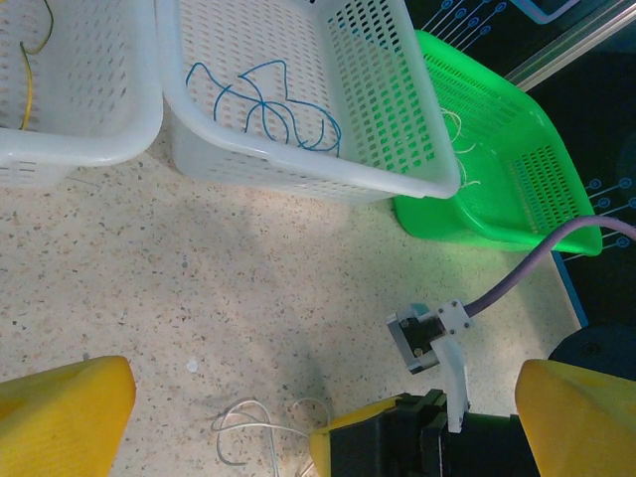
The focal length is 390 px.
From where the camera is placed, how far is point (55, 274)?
231 millimetres

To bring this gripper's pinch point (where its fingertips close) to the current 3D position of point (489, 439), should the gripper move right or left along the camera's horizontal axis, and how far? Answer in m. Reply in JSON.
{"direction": "right", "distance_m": 0.091}

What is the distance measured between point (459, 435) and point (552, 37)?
0.766m

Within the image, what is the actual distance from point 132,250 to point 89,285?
0.035m

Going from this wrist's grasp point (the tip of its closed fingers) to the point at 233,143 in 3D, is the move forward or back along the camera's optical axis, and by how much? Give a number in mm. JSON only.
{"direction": "forward", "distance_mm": 119}

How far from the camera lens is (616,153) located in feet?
2.150

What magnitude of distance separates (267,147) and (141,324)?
0.140 metres

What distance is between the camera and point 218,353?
271mm

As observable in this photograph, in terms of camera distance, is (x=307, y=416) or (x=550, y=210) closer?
(x=307, y=416)

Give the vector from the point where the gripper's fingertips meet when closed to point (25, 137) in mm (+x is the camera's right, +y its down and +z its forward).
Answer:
(-117, -74, 58)

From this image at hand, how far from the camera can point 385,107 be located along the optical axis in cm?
40.9

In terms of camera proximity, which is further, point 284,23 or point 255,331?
point 284,23

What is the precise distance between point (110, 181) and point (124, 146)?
114mm

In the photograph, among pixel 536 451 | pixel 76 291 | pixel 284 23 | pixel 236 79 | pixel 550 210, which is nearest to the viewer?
pixel 536 451

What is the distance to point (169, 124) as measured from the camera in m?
0.317

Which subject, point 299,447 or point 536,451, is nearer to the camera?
point 536,451

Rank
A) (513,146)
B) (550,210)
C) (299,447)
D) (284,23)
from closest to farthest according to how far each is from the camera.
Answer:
1. (299,447)
2. (284,23)
3. (550,210)
4. (513,146)

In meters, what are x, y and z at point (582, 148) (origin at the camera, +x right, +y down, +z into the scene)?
(0.481, -0.162, 0.695)

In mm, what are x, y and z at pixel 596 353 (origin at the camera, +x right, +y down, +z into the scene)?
(123, 51, 169)

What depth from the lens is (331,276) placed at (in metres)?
0.358

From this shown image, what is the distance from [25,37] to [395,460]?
1.209 ft

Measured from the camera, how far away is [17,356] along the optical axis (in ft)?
0.679

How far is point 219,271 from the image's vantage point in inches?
11.59

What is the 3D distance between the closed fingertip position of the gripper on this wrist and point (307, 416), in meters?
0.223

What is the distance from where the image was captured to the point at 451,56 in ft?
1.592

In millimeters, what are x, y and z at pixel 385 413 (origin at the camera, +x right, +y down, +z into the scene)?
(40, 105, 230)

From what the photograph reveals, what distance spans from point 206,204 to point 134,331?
0.366ft
